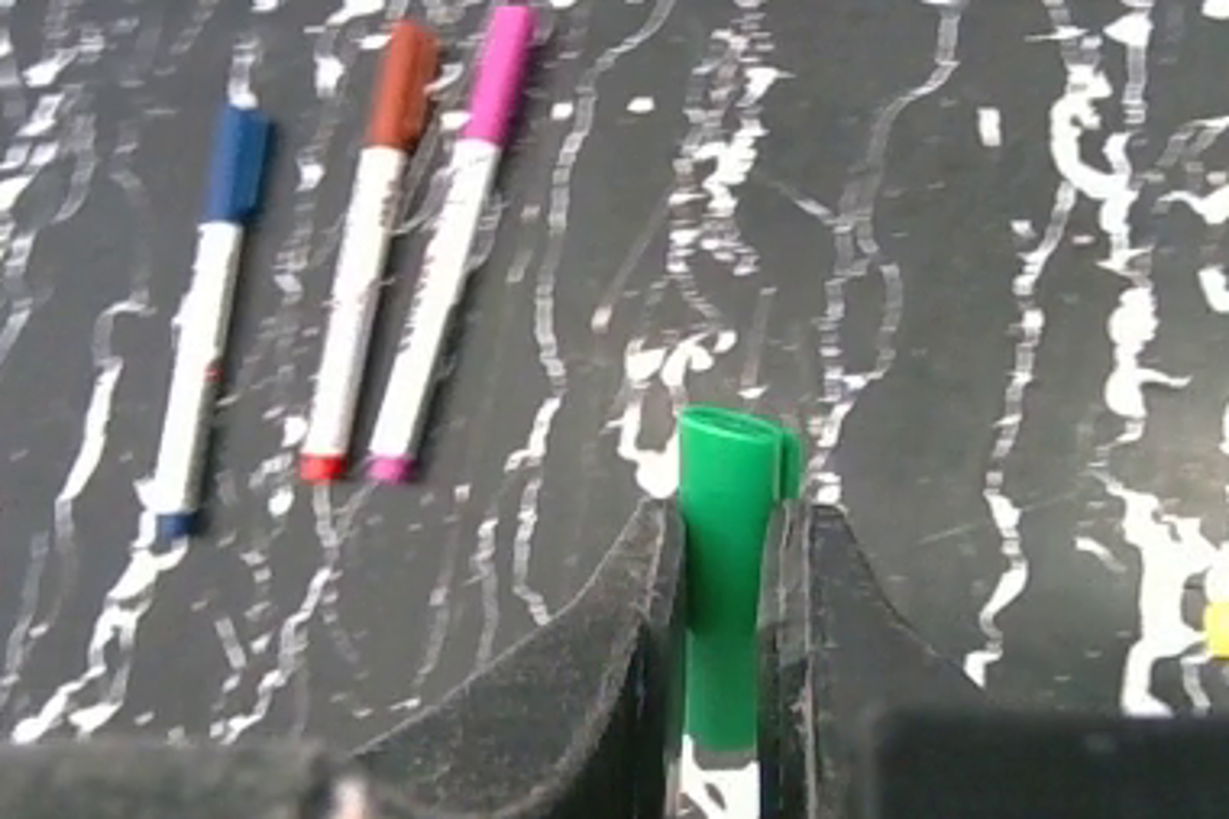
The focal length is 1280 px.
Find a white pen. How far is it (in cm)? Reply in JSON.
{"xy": [240, 127], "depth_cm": 40.8}
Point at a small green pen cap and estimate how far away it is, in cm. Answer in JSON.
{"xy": [735, 458], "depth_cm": 14.1}
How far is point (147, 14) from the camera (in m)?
0.46
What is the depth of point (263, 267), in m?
0.41
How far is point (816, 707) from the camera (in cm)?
8.5
